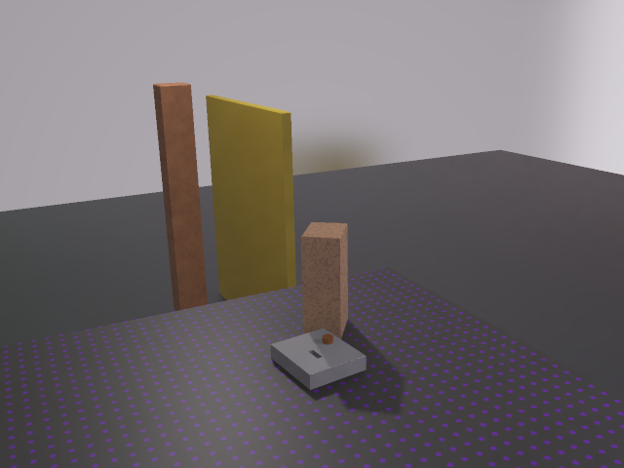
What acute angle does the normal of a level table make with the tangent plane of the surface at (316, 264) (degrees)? 0
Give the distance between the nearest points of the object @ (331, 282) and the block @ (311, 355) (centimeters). 0.7
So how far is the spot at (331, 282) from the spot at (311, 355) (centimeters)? 11.1
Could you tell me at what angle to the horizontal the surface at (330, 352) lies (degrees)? 0
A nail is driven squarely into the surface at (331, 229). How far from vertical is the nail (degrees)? 0
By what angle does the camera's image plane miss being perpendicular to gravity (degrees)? 73
